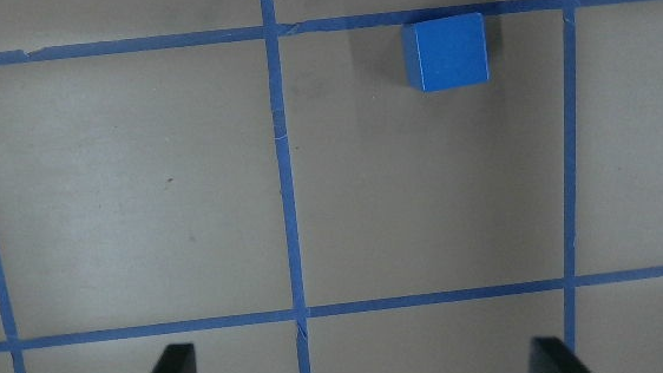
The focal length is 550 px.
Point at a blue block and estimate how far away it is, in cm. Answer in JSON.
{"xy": [446, 48], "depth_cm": 38.6}
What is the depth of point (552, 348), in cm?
13.5
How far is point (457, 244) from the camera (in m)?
0.471
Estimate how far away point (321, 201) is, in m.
0.456
